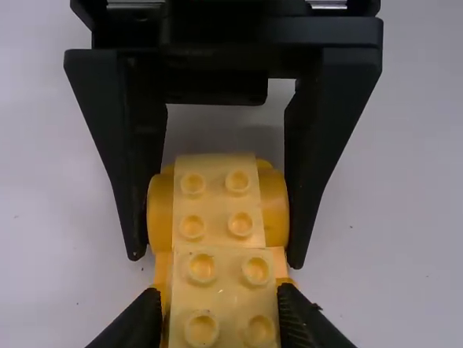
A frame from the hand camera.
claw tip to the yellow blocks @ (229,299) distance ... 0.4 cm
